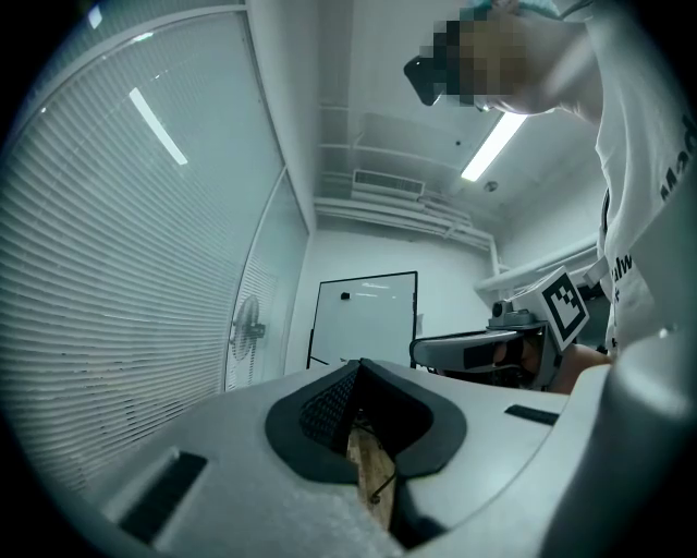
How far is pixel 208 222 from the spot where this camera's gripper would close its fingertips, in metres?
0.807

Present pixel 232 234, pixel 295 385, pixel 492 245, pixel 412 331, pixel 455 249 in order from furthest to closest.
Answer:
pixel 455 249
pixel 492 245
pixel 412 331
pixel 232 234
pixel 295 385

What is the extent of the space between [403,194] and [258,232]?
170.0 centimetres

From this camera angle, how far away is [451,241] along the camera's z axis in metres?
2.565

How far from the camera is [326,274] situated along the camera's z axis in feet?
7.201

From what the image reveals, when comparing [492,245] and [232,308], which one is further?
[492,245]

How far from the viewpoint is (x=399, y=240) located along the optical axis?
2.464 m

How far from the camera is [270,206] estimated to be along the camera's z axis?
3.345ft

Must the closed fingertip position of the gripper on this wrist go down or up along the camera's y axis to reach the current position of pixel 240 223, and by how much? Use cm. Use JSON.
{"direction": "up", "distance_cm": 35.8}

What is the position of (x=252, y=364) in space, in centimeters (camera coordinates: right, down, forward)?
(-72.7, 59.9, 100.3)

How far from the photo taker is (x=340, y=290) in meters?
1.693

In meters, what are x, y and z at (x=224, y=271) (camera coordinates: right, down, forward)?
(-0.638, -0.047, 0.698)

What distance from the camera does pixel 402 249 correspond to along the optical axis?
2430 mm

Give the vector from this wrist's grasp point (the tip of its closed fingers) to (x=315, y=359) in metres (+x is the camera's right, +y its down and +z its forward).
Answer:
(-0.427, 0.804, 1.582)

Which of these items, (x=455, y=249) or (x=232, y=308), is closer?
(x=232, y=308)

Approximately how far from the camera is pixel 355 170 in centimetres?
166.2

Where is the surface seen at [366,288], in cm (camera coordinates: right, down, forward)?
(11.9, 6.3, 148.9)

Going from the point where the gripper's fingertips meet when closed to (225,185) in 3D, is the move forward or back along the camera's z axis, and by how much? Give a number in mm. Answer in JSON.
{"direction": "forward", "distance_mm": 468}

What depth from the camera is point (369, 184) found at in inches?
69.88

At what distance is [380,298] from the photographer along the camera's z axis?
1.363 meters

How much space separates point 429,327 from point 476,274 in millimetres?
1334

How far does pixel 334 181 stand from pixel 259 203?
5.021 feet

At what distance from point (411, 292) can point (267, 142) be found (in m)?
1.405

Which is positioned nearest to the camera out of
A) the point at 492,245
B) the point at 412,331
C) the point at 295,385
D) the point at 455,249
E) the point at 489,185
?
the point at 295,385

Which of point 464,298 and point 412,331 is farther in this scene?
point 464,298

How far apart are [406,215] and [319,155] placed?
1341mm

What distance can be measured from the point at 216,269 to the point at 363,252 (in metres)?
1.915
